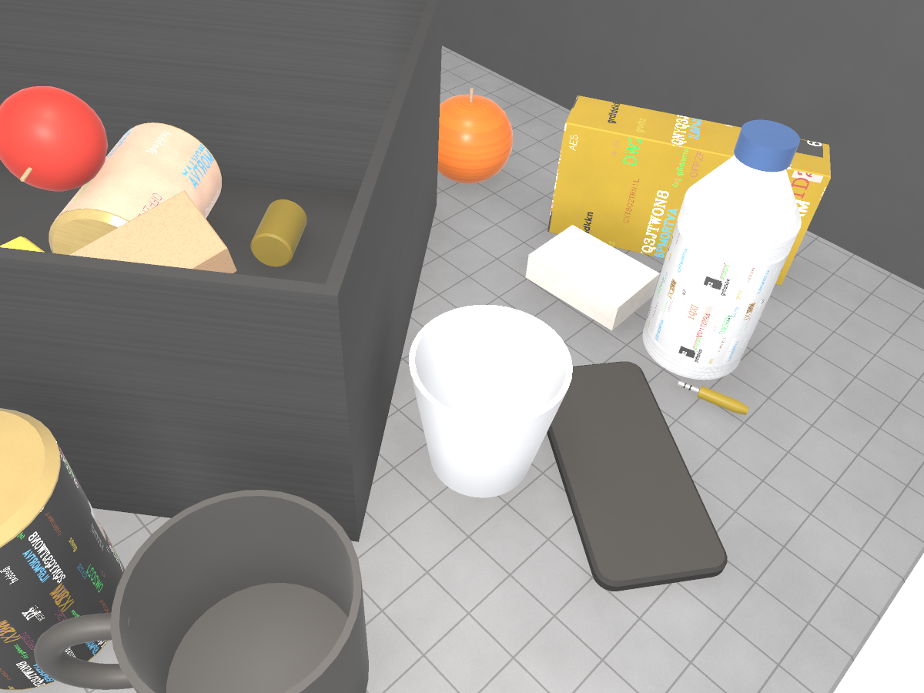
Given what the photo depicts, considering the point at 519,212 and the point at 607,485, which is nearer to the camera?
the point at 607,485

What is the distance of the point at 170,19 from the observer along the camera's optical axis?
0.52 m

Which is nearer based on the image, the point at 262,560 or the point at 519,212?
the point at 262,560

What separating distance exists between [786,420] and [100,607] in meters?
0.39

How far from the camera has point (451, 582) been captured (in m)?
0.38

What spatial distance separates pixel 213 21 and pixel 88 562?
363 mm

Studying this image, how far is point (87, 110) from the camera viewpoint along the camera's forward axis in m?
0.46

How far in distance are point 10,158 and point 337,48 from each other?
0.21 meters

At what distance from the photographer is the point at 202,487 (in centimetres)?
37.4

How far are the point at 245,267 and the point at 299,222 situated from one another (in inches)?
1.92

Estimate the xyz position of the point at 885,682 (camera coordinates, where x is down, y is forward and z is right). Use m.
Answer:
(0.461, 1.052, 0.581)

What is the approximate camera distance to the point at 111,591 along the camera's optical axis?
342 millimetres

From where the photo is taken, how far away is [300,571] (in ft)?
1.19

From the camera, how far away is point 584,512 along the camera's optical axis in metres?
0.41

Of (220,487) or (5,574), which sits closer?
(5,574)

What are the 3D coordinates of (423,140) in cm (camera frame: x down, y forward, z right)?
(-12.7, 47.4, -2.4)

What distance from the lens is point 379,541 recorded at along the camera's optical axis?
15.58 inches
